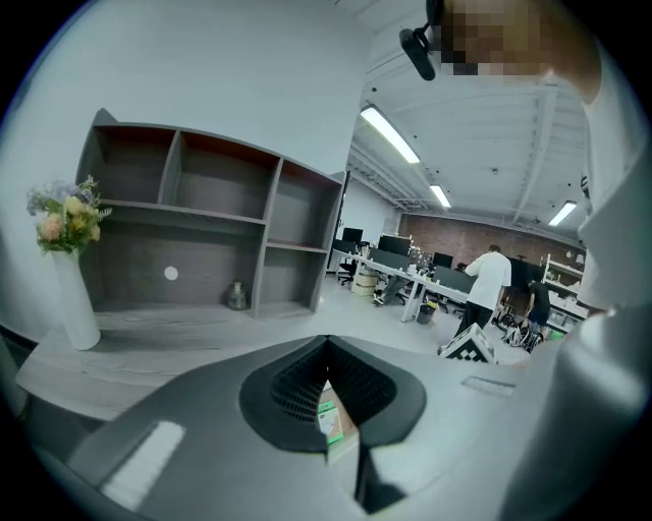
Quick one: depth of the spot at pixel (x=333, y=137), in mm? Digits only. 597
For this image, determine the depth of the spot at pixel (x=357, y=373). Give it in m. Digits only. 0.075
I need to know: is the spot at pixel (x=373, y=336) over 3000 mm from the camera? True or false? false
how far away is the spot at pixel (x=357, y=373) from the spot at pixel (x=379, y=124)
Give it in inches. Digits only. 80.1
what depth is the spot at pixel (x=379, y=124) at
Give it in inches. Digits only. 50.5
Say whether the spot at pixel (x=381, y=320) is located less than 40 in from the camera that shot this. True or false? false
